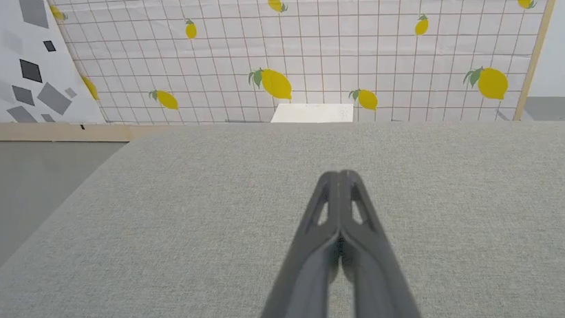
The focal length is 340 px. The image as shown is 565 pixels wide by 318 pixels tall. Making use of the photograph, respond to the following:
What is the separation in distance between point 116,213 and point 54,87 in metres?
0.978

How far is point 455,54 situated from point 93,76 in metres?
1.042

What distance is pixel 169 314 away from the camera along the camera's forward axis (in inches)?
9.90

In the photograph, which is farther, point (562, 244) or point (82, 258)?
point (82, 258)

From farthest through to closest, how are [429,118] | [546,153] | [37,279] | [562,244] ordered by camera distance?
[429,118], [546,153], [37,279], [562,244]

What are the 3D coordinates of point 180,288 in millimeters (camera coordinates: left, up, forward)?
(77, -100, 269)

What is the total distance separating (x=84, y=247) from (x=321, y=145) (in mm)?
260

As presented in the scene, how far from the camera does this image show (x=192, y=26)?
3.013ft

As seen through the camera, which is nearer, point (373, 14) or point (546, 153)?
point (546, 153)

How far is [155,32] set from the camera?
0.949 metres

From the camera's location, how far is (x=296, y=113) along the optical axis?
95.9 cm

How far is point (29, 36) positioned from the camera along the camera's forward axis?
3.367 ft

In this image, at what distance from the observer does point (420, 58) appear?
843 millimetres

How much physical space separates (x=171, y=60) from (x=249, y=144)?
2.195 ft

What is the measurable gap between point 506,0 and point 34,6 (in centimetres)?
121.7

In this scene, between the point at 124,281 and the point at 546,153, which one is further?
the point at 546,153

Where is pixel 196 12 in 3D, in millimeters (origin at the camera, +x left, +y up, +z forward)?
(219, 377, 893)

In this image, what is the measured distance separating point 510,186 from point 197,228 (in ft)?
0.985

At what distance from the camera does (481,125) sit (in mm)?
405

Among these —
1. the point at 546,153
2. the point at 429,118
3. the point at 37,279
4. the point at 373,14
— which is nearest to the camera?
the point at 37,279

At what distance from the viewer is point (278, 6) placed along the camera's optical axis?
0.842 metres

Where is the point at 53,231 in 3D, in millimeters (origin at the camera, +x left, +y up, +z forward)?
(224, -71, 354)

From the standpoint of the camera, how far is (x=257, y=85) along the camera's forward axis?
0.987 meters
